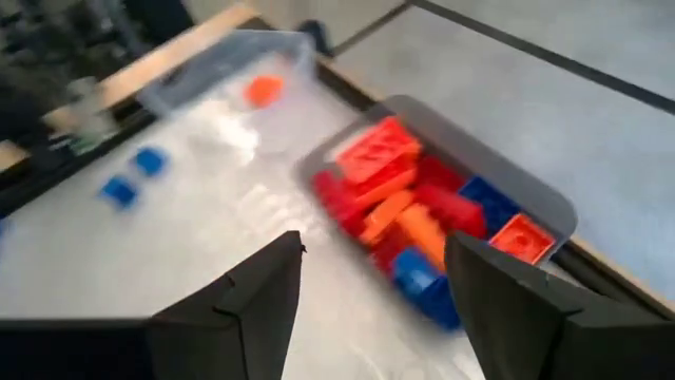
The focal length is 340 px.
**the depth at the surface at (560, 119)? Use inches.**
50.0 in from the camera.

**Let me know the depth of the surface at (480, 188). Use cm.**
30.1 cm from the camera.

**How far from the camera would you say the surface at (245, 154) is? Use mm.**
444 mm from the camera.

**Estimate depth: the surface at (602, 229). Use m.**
Close to 1.034 m.

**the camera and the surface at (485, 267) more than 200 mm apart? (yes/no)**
No

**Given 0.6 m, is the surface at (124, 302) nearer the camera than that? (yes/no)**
Yes

